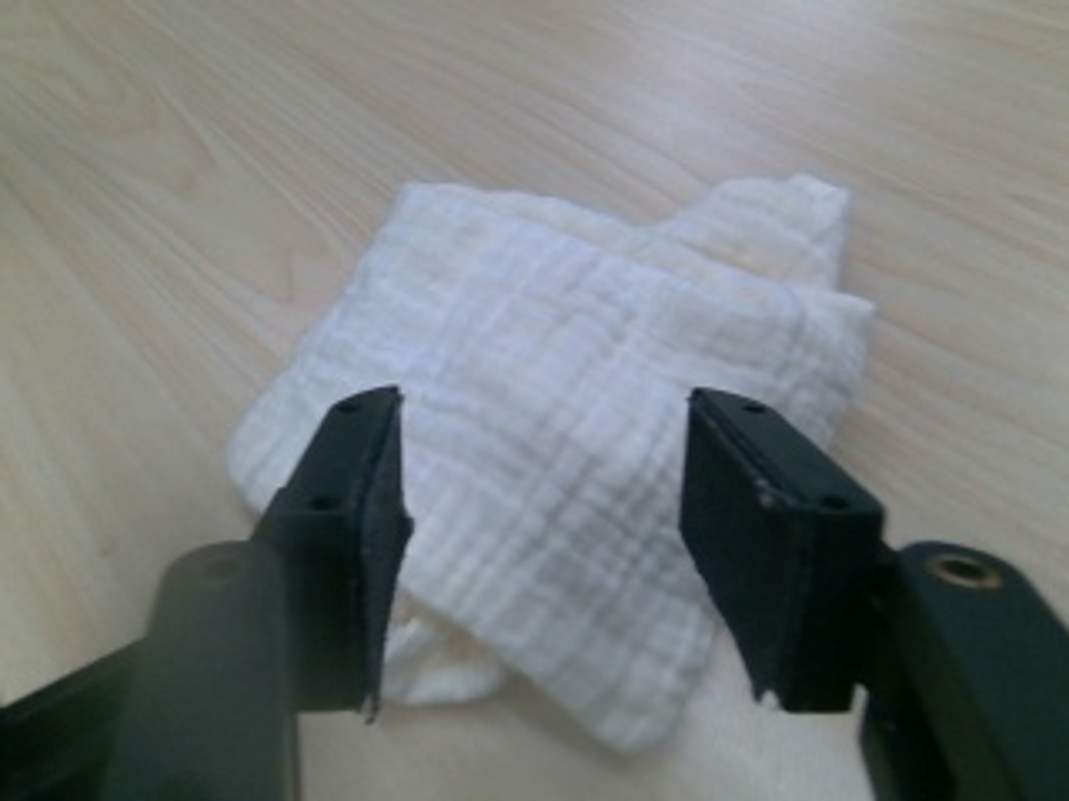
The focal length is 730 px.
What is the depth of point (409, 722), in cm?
16.3
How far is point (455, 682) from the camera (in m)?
0.162
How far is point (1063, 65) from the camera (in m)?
0.258
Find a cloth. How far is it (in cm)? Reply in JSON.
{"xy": [559, 382], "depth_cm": 15.9}
